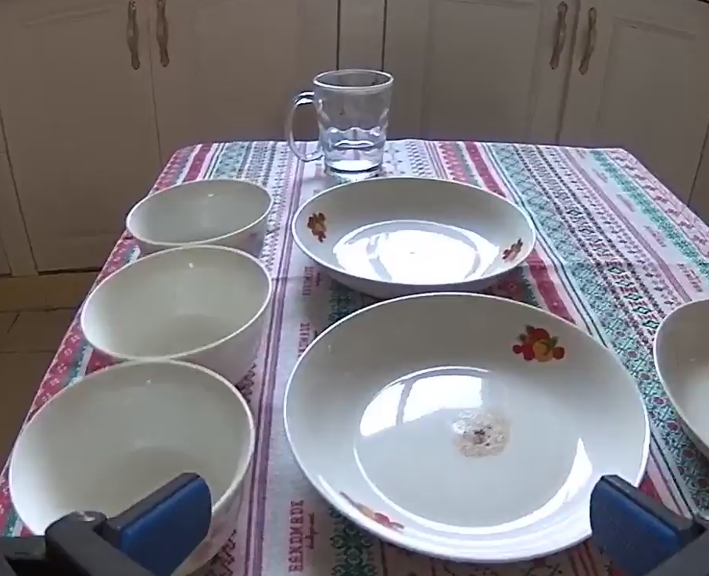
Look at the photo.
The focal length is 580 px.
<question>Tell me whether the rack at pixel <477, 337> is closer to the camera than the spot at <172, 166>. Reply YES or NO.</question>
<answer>Not in the image.</answer>
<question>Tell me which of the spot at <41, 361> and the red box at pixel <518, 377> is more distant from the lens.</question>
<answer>Not visible.</answer>
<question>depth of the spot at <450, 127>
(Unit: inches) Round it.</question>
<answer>45</answer>
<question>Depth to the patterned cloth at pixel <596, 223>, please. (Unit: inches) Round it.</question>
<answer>20</answer>
